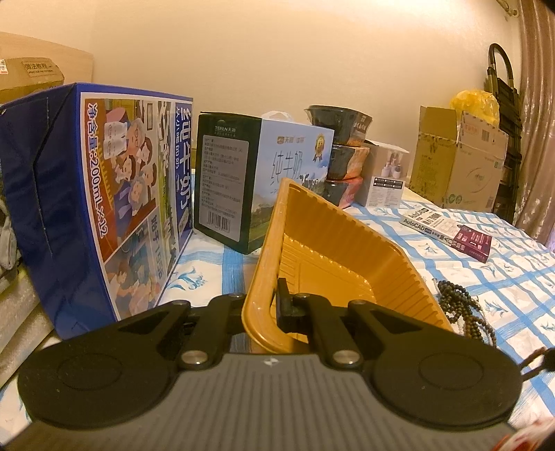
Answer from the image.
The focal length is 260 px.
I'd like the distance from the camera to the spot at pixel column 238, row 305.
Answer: 10.0 centimeters
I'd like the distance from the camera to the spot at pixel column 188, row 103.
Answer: 32.8 centimeters
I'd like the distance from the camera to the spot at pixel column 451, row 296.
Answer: 30.8 centimeters
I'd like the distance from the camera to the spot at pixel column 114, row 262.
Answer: 16.5 centimeters
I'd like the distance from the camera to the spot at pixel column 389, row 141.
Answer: 127.2 centimeters
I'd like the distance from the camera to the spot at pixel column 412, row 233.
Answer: 54.9 centimeters
